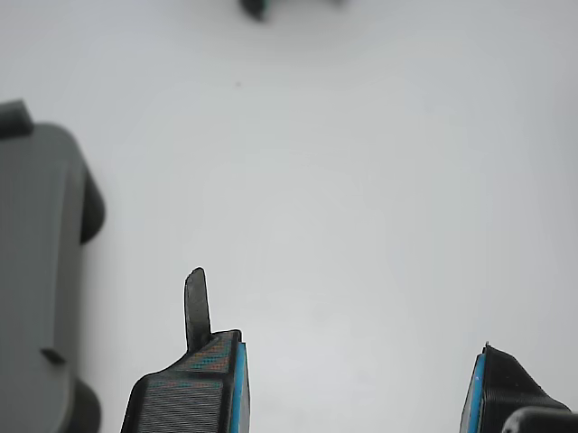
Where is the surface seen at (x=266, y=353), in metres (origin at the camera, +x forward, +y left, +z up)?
(0.302, 0.016, -0.060)

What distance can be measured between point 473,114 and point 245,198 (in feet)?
0.50

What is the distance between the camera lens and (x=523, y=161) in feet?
1.17

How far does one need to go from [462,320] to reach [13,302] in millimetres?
223

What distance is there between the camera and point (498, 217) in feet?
1.11

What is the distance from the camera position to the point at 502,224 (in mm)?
336

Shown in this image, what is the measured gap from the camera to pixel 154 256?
32.6 cm

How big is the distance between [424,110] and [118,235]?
0.644 feet

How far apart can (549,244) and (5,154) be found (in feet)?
0.99

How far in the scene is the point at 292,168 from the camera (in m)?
0.35

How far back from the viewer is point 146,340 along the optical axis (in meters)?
0.30

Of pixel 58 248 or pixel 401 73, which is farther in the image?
pixel 401 73

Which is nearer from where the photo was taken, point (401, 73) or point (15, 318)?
point (15, 318)

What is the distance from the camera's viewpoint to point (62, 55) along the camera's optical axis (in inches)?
15.54

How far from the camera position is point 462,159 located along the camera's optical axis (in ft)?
1.17

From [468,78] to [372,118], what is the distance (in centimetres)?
7.7

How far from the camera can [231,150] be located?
1.169ft

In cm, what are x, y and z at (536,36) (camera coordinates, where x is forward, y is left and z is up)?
(40.9, -17.7, 14.5)

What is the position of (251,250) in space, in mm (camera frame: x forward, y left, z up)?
(328, 25, -10)

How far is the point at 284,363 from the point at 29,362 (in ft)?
0.41
